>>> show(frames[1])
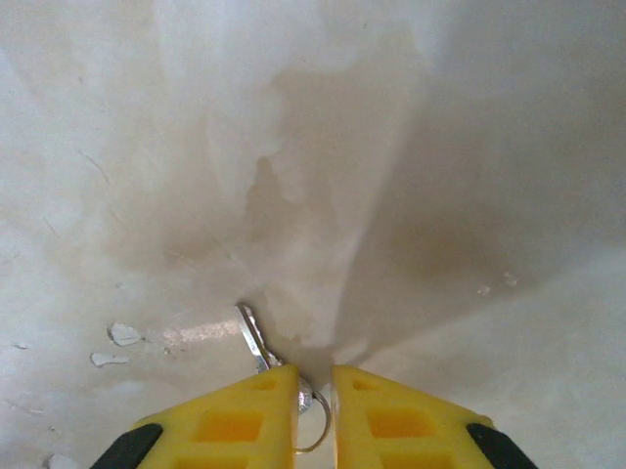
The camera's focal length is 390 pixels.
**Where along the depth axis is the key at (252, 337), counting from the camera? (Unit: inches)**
3.8 in

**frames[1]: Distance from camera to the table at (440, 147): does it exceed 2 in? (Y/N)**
Y

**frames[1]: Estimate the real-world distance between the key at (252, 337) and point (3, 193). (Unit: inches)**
2.7 in

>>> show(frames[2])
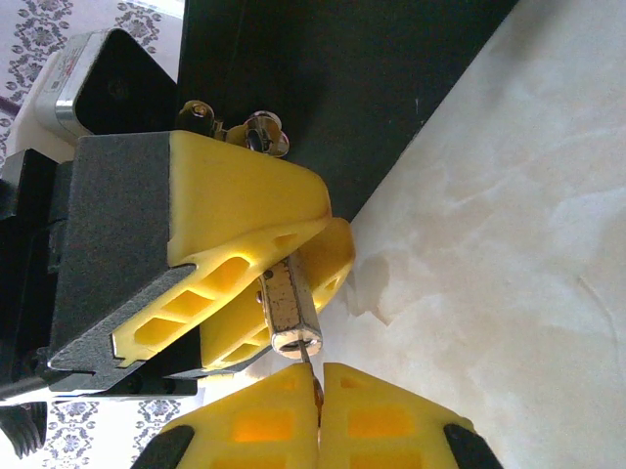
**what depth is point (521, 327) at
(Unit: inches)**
3.5 in

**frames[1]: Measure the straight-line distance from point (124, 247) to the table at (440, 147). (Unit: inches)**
3.0 in

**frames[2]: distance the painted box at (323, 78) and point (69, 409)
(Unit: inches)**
28.9 in

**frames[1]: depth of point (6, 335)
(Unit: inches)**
4.1 in

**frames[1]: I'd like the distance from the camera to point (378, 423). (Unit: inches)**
2.8 in

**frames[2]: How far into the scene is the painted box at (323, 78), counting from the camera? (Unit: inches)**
4.6 in

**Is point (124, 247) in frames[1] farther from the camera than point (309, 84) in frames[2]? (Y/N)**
N

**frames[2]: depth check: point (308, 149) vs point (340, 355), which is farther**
point (340, 355)

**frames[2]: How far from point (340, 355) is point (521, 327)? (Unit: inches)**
4.0 in

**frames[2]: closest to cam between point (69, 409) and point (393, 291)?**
point (393, 291)

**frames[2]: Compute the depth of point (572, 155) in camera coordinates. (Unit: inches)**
3.3 in

